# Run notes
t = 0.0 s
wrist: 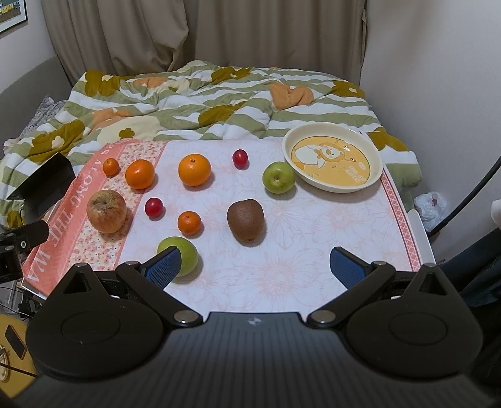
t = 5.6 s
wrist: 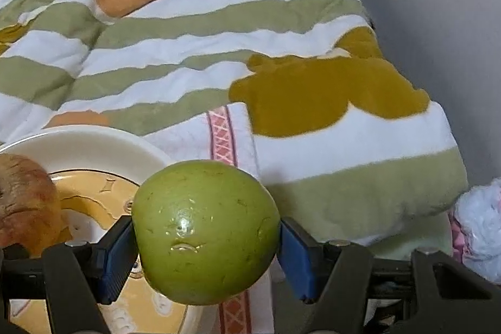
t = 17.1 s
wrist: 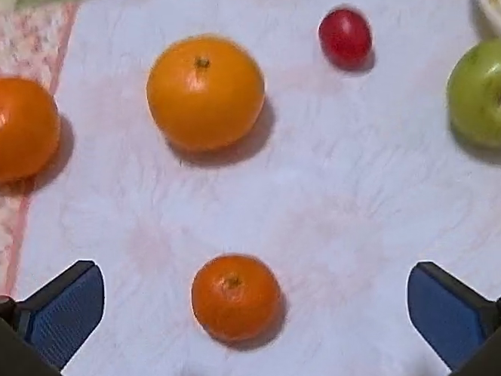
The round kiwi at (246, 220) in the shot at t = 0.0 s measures 52mm across.
